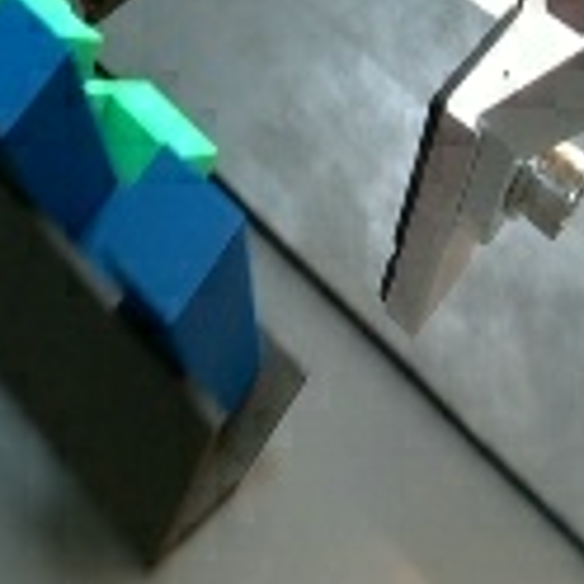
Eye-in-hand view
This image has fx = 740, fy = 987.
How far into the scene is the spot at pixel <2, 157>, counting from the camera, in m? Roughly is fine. 0.23 m
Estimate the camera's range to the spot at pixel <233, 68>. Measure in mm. 499 mm
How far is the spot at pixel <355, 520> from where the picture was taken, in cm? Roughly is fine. 32 cm
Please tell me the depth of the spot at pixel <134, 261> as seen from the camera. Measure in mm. 198 mm
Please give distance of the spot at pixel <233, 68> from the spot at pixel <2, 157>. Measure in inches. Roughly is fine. 11 in
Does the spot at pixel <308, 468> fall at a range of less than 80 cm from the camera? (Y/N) Y
